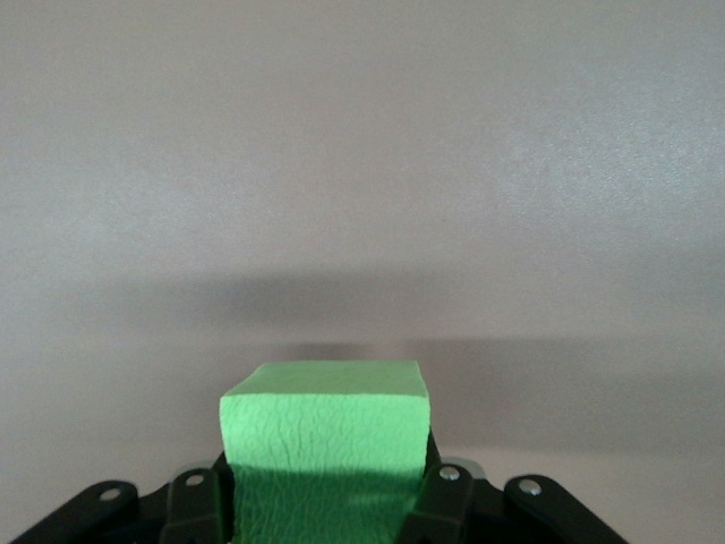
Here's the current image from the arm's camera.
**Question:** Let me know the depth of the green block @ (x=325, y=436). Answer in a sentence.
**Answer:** The distance between the lens and the green block @ (x=325, y=436) is 4.7 in.

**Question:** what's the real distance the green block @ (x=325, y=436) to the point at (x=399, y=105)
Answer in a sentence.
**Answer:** The distance separating the green block @ (x=325, y=436) and the point at (x=399, y=105) is roughly 7.2 in.

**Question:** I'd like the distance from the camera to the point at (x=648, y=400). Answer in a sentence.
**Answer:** From the lens, the point at (x=648, y=400) is about 8.9 in away.

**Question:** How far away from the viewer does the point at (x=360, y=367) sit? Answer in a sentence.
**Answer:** From the viewpoint of this photo, the point at (x=360, y=367) is 5.8 in away.

